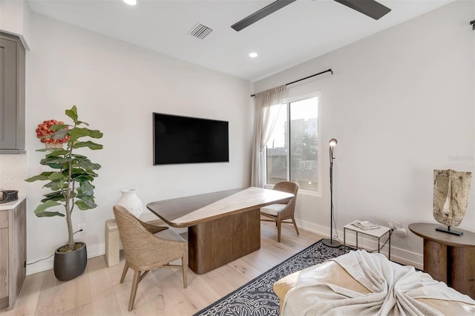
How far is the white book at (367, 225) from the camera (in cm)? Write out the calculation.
Edge pixels: (351, 224), (380, 226)
True size ≈ 36.6 cm
Apparent size = √((380 - 351)² + (226 - 224)²) = 29 px
Focal length ≈ 200 px
Distance = focal length × true size / apparent size = 200 × 36.6 / 29 = 252.4 cm
